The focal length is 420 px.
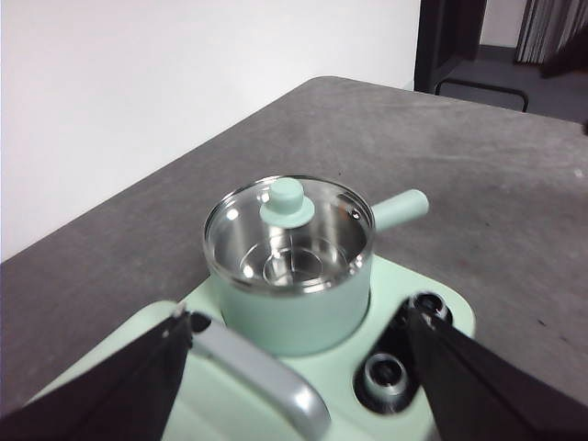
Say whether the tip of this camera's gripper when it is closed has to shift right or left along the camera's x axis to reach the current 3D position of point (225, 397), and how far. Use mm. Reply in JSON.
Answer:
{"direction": "left", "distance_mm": 58}

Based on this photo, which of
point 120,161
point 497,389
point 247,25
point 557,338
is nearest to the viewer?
point 497,389

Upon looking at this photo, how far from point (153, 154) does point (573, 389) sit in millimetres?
679

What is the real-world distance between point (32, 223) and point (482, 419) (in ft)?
2.217

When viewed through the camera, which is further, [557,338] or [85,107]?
[85,107]

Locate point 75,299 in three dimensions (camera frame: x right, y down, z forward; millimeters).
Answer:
(-280, 97, 522)

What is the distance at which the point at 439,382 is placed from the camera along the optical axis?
0.099 metres

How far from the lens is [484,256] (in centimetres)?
53.5

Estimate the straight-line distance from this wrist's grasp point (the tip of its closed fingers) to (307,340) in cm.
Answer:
24.7

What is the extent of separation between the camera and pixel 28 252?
1.960ft

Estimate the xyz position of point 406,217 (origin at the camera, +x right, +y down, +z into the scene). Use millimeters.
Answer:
(111, -4, 441)

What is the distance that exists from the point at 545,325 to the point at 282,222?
1.029ft

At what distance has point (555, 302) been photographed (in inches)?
18.62

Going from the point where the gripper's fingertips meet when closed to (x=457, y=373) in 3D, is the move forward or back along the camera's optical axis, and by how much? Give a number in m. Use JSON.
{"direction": "back", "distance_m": 0.034}

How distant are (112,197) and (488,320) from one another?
1.931ft

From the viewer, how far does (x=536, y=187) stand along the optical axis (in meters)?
0.639

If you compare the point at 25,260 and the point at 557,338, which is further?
the point at 25,260

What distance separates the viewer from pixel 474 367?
84mm

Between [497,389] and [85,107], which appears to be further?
[85,107]

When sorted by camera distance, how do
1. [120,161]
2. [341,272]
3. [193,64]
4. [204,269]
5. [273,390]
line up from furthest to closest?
[193,64] > [120,161] > [204,269] > [341,272] > [273,390]

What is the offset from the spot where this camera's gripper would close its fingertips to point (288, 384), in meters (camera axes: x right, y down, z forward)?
(-0.010, 0.081, 0.159)

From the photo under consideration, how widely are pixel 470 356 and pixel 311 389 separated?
213mm

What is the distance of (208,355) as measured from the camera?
344mm

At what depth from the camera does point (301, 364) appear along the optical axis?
1.212ft

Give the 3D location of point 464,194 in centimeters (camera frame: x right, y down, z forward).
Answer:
(24.9, -4.1, 63.8)

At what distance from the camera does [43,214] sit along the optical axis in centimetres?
61.4

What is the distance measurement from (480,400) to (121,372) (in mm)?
71
